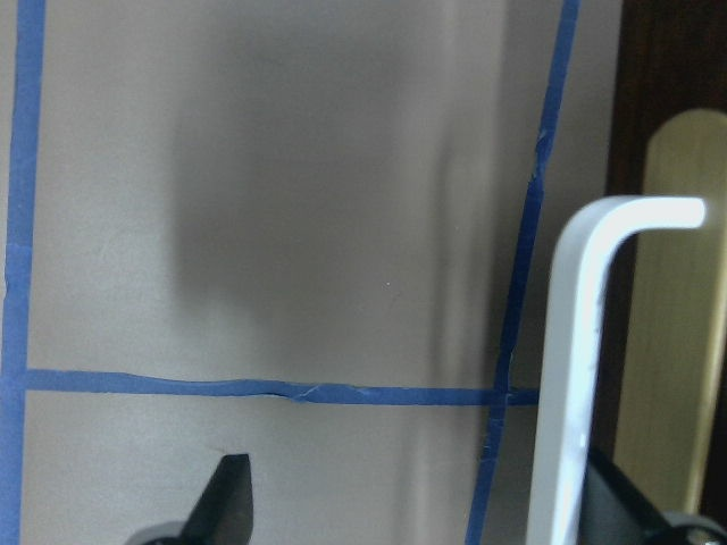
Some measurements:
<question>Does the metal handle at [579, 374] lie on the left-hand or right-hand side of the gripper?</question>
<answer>Right.</answer>
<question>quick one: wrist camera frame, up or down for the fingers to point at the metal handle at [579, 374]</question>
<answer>The answer is up.</answer>
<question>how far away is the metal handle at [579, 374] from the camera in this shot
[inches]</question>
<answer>About 6.1 in.</answer>
